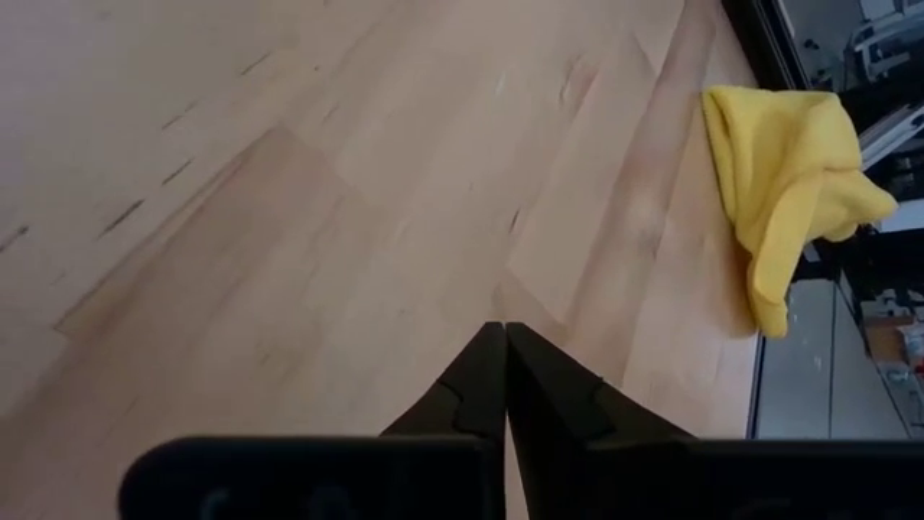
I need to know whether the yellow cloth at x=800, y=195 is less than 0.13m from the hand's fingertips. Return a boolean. false
